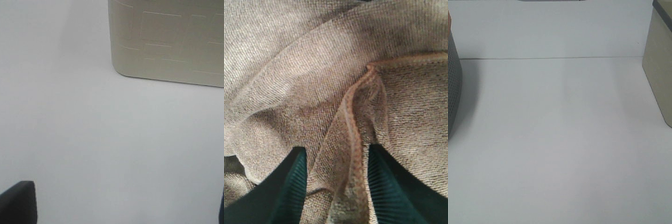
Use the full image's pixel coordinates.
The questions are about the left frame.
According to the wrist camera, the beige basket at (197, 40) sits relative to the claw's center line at 44 mm up.
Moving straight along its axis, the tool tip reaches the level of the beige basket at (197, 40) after 294 mm.
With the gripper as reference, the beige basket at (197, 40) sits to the right.
